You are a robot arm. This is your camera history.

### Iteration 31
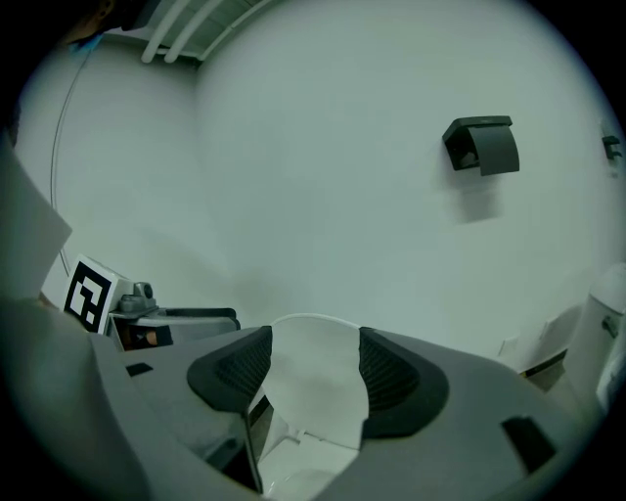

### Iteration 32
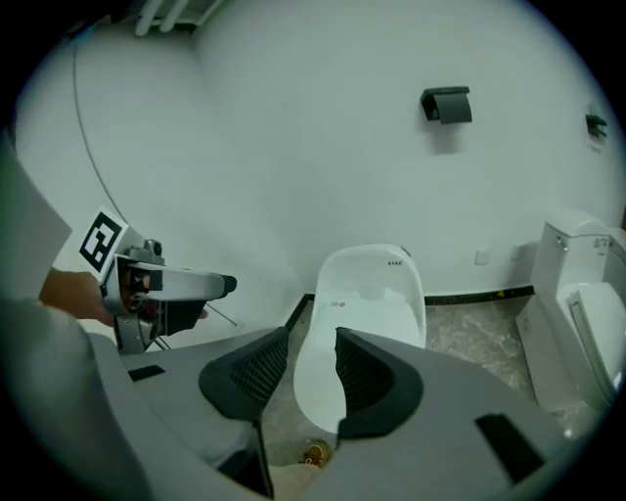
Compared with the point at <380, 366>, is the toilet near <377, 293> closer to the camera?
No.
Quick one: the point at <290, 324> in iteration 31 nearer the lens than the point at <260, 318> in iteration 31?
Yes.
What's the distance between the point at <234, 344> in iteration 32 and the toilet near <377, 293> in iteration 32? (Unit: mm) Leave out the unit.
546
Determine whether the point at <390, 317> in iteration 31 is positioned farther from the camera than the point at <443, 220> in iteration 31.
Yes.
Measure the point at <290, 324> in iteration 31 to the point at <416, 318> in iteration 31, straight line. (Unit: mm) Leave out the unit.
531
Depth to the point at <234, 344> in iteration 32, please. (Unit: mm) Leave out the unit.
68
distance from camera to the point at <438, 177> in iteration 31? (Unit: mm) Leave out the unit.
284
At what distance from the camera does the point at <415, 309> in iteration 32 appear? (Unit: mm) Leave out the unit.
406
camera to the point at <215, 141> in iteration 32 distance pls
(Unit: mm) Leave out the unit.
678
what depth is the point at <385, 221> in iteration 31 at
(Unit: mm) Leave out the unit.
378
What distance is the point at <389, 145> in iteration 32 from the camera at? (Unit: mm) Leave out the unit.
494
